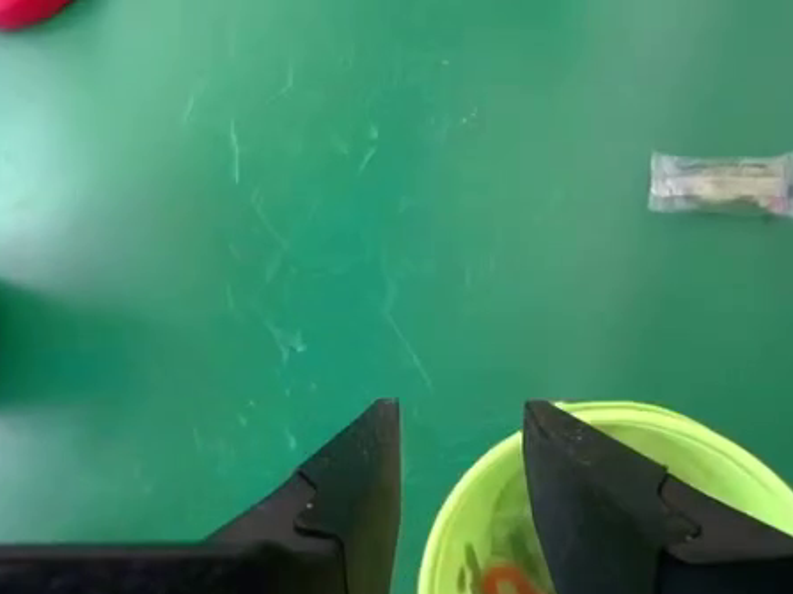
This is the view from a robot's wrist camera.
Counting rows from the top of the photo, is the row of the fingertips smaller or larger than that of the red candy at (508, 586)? smaller
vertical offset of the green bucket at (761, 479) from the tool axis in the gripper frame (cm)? down 6.4cm
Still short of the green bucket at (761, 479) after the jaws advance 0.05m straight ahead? yes
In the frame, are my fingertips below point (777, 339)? yes
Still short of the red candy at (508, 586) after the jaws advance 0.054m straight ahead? yes
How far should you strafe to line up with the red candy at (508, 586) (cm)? right 3.8cm
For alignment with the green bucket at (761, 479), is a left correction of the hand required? no
